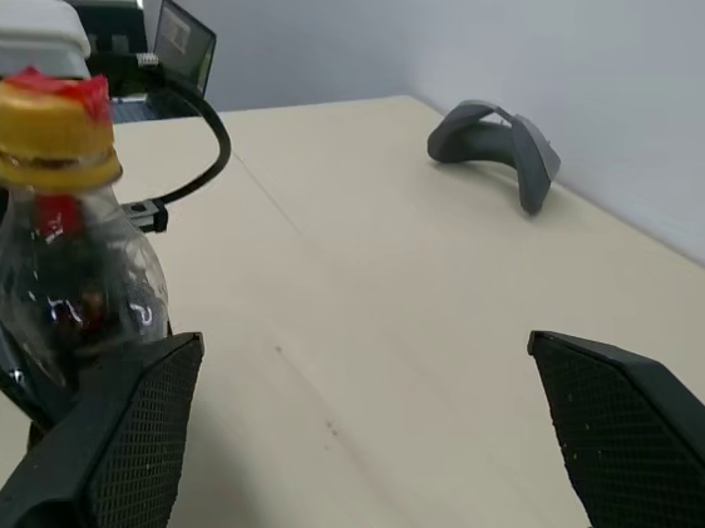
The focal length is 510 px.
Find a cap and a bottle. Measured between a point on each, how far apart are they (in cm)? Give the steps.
Cap: at (49, 126), depth ≈ 11.6 cm
Bottle: at (70, 276), depth ≈ 14.1 cm
Difference across the image ≈ 3.4 cm
Depth difference = 14.1 - 11.6 = 2.5 cm
Straight-line distance = √(difference across the image² + depth difference²) = √(3.4² + 2.5²) = 4.2 cm
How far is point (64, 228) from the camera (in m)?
0.136
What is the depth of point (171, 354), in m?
0.085
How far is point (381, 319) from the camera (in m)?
0.408
